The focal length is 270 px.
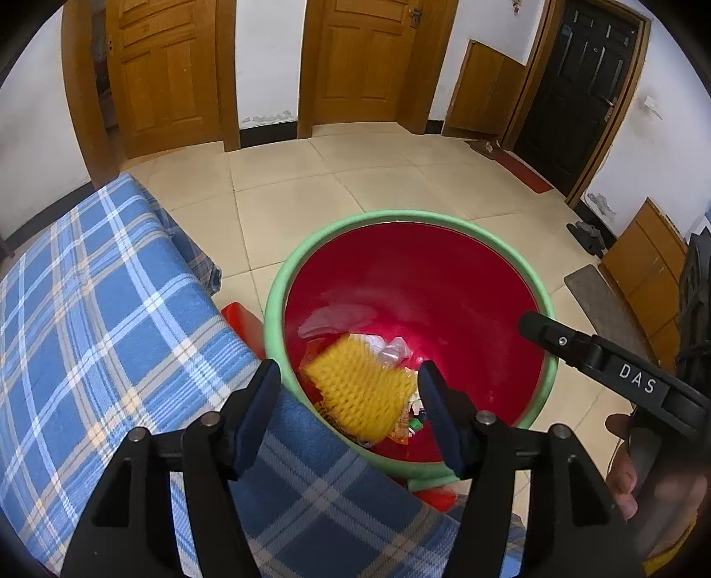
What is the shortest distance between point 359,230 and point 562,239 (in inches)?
64.49

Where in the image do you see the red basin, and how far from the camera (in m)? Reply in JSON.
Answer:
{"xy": [445, 285], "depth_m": 0.325}

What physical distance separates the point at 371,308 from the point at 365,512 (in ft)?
0.981

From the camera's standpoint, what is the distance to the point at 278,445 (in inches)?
4.38

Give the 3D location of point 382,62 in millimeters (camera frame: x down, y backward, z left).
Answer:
(-1622, -1388, -209)

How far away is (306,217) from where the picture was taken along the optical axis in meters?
1.039

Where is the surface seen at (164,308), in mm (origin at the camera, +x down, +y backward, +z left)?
(9, -143, 119)

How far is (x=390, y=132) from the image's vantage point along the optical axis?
1707mm

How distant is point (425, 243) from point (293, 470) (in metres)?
0.251

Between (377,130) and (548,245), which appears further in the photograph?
(377,130)

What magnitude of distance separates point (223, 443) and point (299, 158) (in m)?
1.490

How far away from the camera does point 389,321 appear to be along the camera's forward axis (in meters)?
0.416

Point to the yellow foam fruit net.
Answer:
[360, 391]

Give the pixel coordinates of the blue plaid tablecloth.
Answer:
[89,311]

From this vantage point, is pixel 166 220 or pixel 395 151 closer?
pixel 166 220

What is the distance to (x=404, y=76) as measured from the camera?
1.536 metres

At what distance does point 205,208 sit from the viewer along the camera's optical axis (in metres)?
1.018

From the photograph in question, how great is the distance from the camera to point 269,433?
0.374 ft

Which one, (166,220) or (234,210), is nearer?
(166,220)

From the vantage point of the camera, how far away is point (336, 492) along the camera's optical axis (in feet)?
0.331
